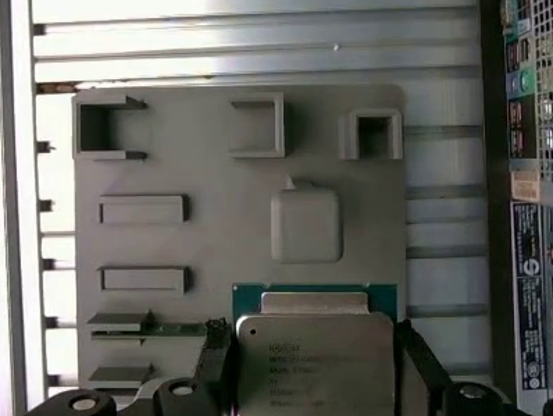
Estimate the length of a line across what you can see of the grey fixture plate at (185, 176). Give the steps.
Physical span ≈ 21.7 cm
Edge pixels: (77, 237), (405, 231)
Apparent span = sqrt((405 - 77)^2 + (237 - 231)^2) = 328 px
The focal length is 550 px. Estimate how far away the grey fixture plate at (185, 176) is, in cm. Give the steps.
Distance = focal length * physical span / apparent span = 550 * 21.7 / 328 = 36.4 cm
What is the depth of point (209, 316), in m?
0.363
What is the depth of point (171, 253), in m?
0.363
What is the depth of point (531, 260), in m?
0.347
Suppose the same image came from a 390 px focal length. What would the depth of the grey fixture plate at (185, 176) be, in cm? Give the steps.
Distance = focal length * physical span / apparent span = 390 * 21.7 / 328 = 25.8 cm
